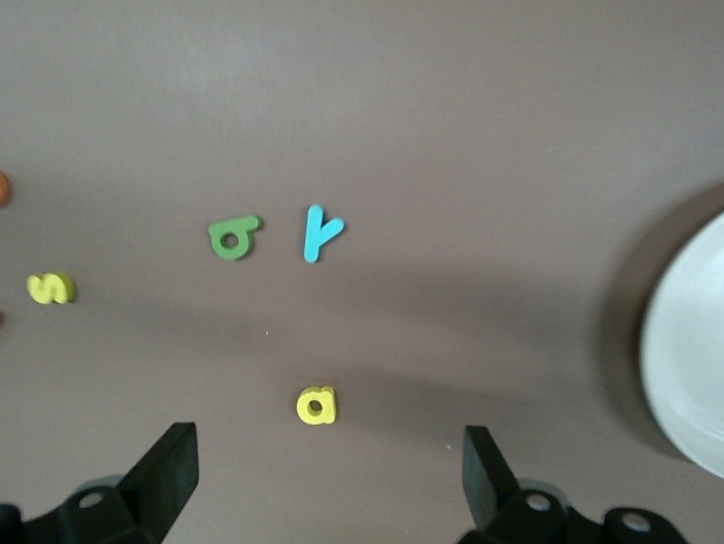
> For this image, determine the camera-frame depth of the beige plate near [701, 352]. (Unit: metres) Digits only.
0.283
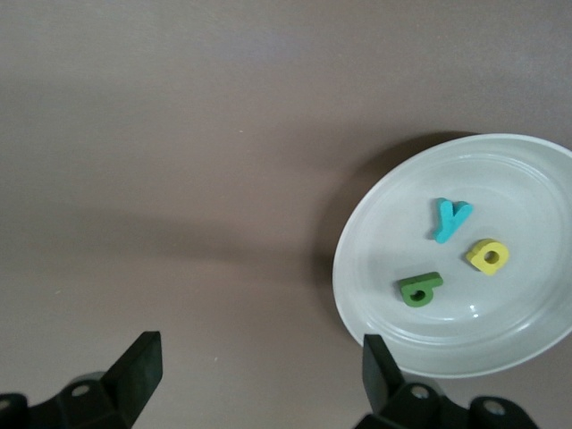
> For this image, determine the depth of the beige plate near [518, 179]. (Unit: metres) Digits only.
0.238
